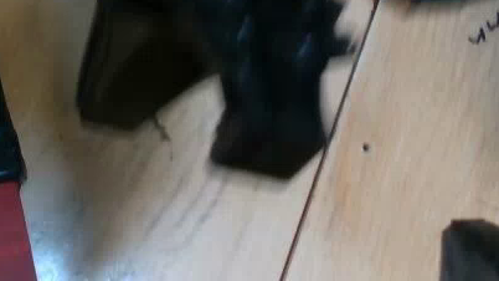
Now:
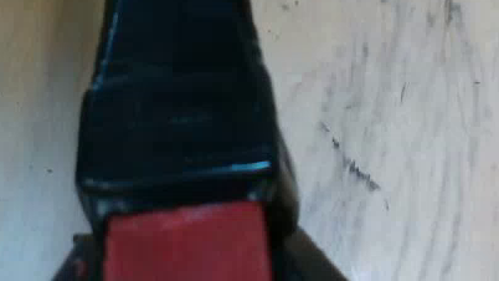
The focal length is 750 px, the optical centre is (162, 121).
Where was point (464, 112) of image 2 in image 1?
hidden
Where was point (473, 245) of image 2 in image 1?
[230, 207]
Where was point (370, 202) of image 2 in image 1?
[159, 149]
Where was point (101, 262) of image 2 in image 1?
on the gripper
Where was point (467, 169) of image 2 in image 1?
hidden
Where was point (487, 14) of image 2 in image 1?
hidden
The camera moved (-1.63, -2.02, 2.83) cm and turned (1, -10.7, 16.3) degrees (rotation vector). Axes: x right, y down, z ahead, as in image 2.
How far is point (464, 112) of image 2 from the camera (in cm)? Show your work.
Same point in image 1: hidden, so can't triangulate
Depth by eye ≈ 28.2 cm
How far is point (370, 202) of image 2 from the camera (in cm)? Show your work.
Same point in image 1: (159, 149)
Lens distortion: small
Corrected for the turn = (159, 149) rotated by (-1, 10.7, -16.3) degrees = (309, 142)
Shift in x = 309 - 370 = -61 px
Pixels from centre = 309 - 162 = 147 px
Depth = (focal length × move right - pixels from centre × move ahead) / shift = (750 × (-1.63) - 147 × 2.83) / (-61) = (-1222.5 - 416.01) / (-61) = -1638.51 / (-61) = 26.9 cm
